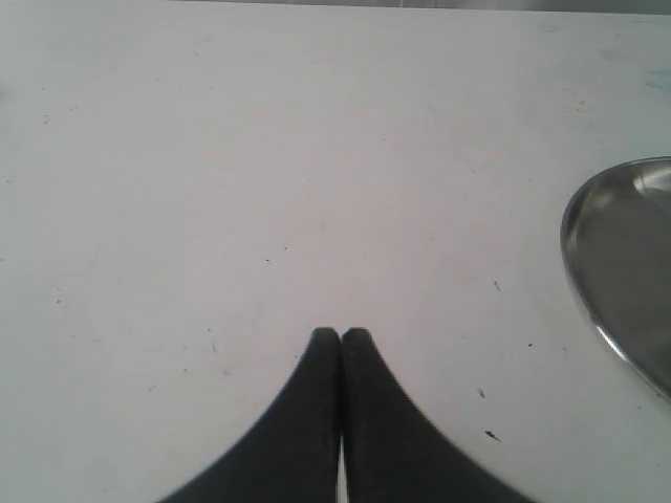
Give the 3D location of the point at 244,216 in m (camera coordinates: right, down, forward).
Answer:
(-0.061, -0.008, 0.349)

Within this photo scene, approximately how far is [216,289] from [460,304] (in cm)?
14.1

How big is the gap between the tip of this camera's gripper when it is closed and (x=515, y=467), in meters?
0.152

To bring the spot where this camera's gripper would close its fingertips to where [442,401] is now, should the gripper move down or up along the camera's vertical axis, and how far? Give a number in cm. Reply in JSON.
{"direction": "down", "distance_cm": 5.2}

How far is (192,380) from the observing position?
10.03 inches

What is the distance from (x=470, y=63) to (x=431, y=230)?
0.927 ft

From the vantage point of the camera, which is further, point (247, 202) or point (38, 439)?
point (247, 202)

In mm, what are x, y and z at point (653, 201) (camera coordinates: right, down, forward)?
(226, -19, 370)

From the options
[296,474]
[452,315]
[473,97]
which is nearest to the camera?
[296,474]

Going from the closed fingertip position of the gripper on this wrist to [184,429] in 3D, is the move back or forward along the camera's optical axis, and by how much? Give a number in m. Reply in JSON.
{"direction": "forward", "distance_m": 0.117}

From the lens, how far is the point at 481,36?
610mm

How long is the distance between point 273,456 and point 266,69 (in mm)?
498

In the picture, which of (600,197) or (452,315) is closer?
(452,315)

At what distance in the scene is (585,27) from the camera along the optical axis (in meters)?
0.639

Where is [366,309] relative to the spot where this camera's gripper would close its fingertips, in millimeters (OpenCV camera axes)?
(16, 14, 172)

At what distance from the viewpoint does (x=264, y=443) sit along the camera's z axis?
72mm

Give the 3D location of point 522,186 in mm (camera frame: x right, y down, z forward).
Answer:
(140, -31, 387)

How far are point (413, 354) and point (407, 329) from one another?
0.016 metres

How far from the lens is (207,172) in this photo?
38.6cm

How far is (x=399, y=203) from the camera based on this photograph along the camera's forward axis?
0.366 meters

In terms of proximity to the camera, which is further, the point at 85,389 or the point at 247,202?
the point at 247,202

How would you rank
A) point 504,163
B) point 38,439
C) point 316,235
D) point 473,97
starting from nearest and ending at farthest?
point 38,439 < point 316,235 < point 504,163 < point 473,97

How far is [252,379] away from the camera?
0.839 ft

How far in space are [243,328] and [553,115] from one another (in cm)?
34.8

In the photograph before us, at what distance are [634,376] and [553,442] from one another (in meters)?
0.065

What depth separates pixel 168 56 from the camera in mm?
539

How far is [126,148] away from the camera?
406 millimetres
